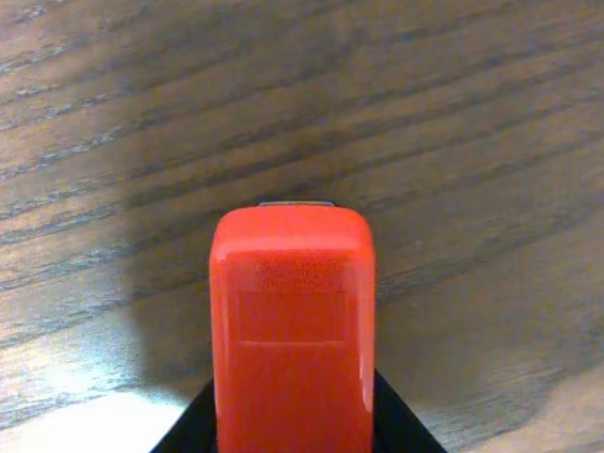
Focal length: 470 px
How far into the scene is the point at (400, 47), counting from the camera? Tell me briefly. From the lens, the point at (400, 47) is about 9.0 cm away.
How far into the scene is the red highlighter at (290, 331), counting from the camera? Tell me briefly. From the lens, the red highlighter at (290, 331) is about 6.3 cm away.
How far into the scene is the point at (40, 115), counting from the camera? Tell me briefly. From the lens, the point at (40, 115) is about 9.0 cm away.
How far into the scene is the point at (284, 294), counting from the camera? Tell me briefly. From the lens, the point at (284, 294) is about 6.3 cm away.
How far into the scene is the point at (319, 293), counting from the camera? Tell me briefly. From the lens, the point at (319, 293) is about 6.3 cm away.
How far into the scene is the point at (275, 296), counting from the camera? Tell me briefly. From the lens, the point at (275, 296) is about 6.3 cm away.
